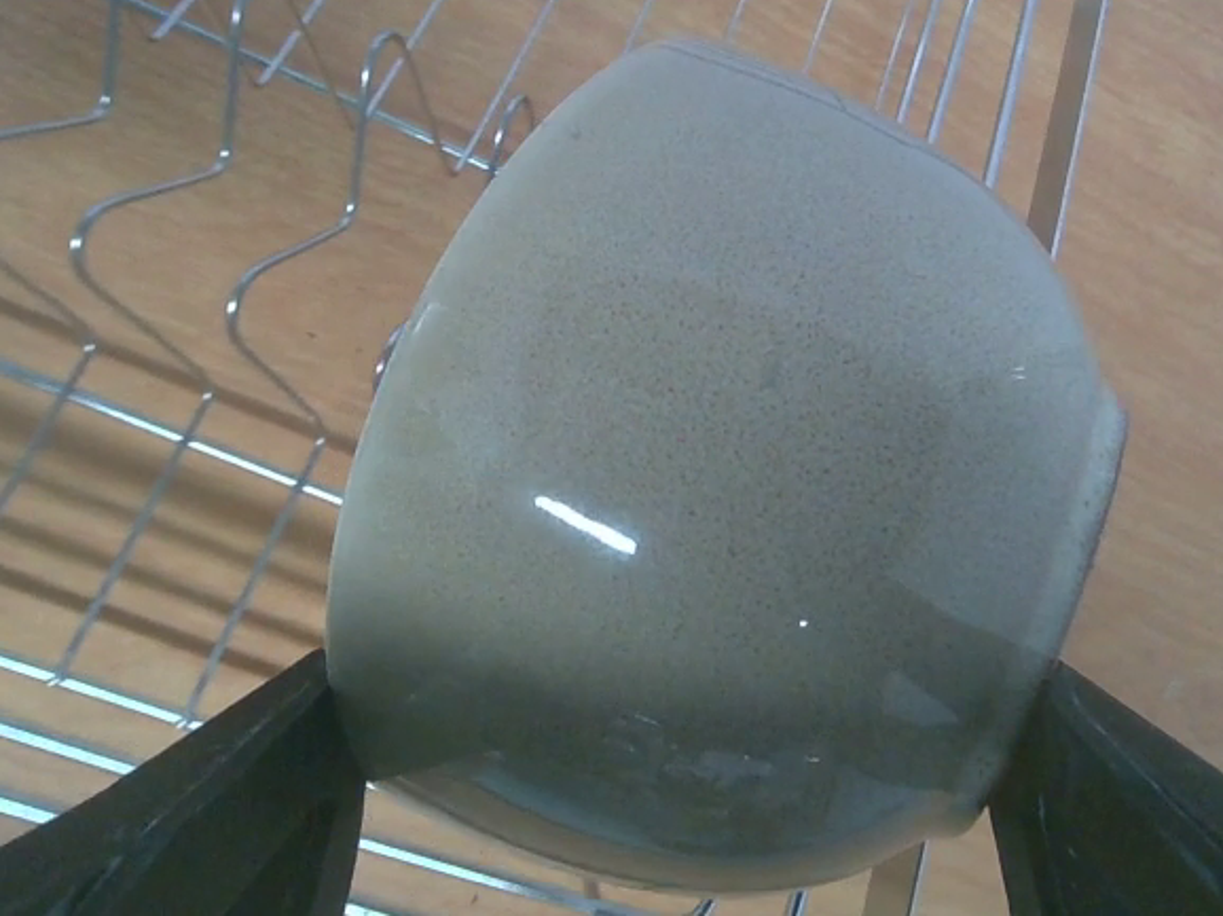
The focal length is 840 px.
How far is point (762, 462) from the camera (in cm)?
7.3
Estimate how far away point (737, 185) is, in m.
0.080
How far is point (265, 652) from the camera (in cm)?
23.0
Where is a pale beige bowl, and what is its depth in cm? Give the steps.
Pixel: (731, 487)
Endpoints: (396, 350), (1063, 636)
Span in pixels = sqrt((1063 - 396)**2 + (636 - 350)**2) = 726 px
Real span ~ 6.8 cm
Depth = focal length * real span / span in pixels = 840 * 6.8 / 726 = 7.9 cm
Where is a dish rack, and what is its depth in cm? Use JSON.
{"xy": [191, 7], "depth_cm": 26.8}
